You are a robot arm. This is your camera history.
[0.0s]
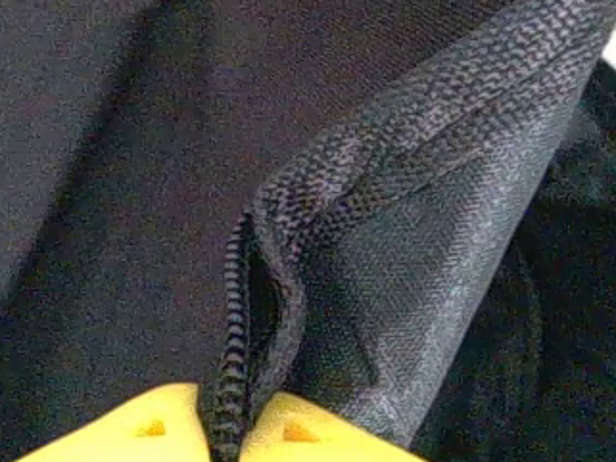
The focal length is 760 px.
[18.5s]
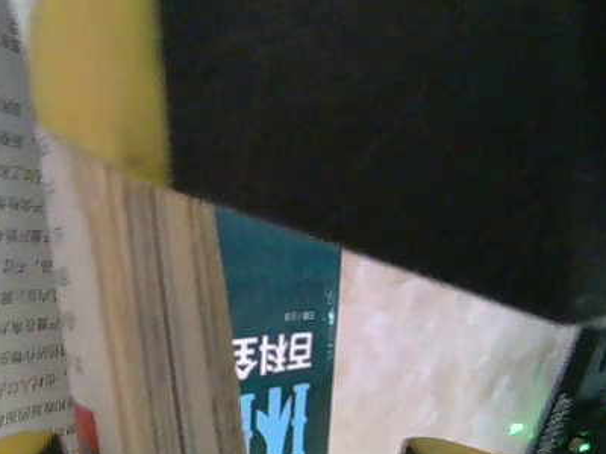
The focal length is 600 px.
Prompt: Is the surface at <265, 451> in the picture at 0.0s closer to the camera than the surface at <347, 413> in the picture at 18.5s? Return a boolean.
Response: true

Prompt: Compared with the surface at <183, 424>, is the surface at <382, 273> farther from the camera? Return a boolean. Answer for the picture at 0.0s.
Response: true

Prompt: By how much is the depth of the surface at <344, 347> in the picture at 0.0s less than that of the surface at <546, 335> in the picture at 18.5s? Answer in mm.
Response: 219

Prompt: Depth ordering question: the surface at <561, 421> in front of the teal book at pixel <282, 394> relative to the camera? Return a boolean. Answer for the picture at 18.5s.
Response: false

